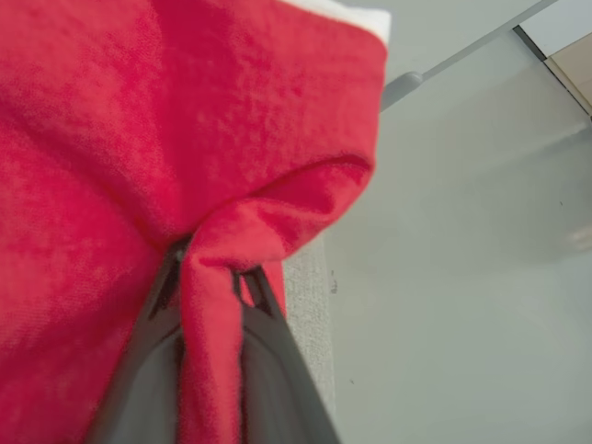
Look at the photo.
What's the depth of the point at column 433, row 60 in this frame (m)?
0.817 m.
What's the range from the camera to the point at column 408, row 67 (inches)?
32.5 in.
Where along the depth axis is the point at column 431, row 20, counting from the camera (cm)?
74.5 cm.
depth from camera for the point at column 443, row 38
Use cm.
77.9 cm.
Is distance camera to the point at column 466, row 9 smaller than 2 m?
Yes.
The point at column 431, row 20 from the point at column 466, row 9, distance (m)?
0.048 m.
